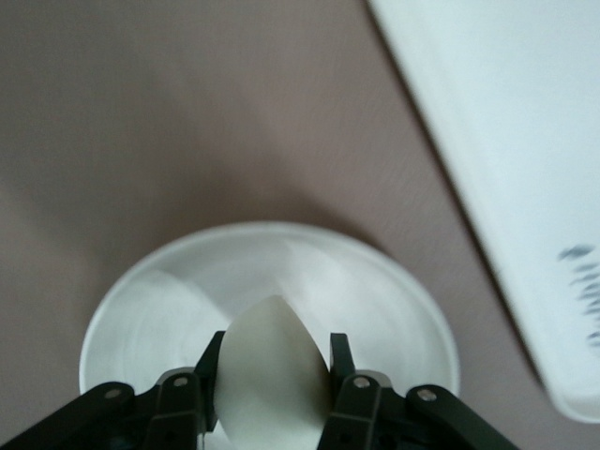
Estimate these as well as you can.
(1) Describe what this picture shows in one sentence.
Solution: A black two-jawed gripper holds a smooth, pale, pointed object over a round white dish, with a white tray-like item with dark markings off to the right.
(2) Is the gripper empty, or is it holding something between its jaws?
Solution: Holding something
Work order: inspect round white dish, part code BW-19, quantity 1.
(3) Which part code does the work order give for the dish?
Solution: BW-19
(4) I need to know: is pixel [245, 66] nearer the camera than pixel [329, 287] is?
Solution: yes
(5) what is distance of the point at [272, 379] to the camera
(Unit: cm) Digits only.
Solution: 12.0
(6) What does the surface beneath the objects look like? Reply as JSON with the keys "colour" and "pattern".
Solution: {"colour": "greyish brown", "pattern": "plain"}
